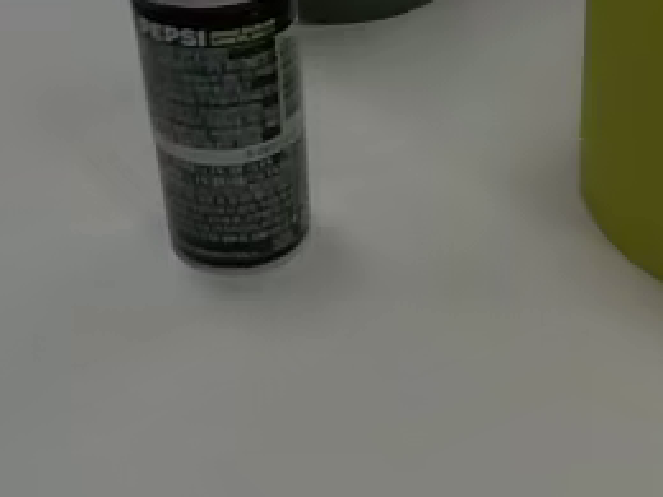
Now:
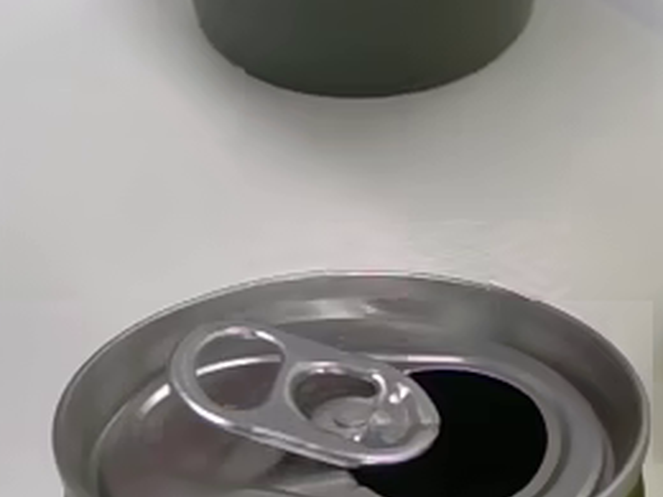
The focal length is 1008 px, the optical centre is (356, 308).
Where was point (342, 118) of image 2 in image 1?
[305, 38]
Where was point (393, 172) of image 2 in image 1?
[347, 69]
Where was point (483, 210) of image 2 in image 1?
[420, 90]
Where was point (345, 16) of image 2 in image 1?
out of view
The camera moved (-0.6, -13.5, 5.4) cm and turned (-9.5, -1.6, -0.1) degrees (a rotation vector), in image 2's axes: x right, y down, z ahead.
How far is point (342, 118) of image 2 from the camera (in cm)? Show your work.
In image 1: (305, 38)
Lens distortion: small
Without the rotation = (305, 38) rotated by (9.5, 1.6, 0.1) degrees = (332, -151)
Shift in y = -151 - 118 = -269 px
Pixels from centre = -151 - 308 = -459 px
Depth = (focal length × move down - pixels from centre × move ahead) / shift = (1008 × (-13.5) - (-459) × 5.4) / (-269) = (-13608 - (-2478.6)) / (-269) = -11129.4 / (-269) = 41.4 cm
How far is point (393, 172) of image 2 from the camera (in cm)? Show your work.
In image 1: (347, 69)
Lens distortion: small
Without the rotation = (347, 69) rotated by (9.5, 1.6, 0.1) degrees = (376, -117)
Shift in y = -117 - 172 = -289 px
Pixels from centre = -117 - 308 = -425 px
Depth = (focal length × move down - pixels from centre × move ahead) / shift = (1008 × (-13.5) - (-425) × 5.4) / (-289) = (-13608 - (-2295)) / (-289) = -11313 / (-289) = 39.1 cm
